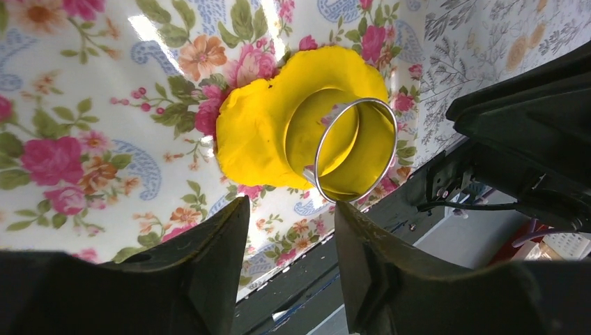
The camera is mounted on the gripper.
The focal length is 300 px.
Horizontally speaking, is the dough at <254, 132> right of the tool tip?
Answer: no
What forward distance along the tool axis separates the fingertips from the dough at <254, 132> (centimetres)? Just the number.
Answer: 5.2
